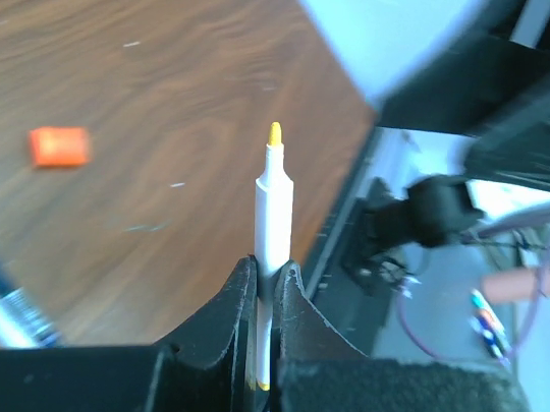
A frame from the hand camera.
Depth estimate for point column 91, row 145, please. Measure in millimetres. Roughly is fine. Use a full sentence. Point column 91, row 145 lies at roughly 315mm from the camera.
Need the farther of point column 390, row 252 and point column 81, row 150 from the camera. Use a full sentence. Of point column 390, row 252 and point column 81, row 150, the one sitting further away is point column 390, row 252.
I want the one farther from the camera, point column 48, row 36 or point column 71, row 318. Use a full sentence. Depth comparison of point column 48, row 36 and point column 71, row 318: the farther is point column 48, row 36.
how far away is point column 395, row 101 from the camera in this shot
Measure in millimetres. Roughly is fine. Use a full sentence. The estimated depth of point column 395, row 101 from the camera is 187mm.
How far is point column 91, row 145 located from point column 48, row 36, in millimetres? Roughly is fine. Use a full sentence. As the crow flies, point column 91, row 145 to point column 48, row 36 is 94mm.
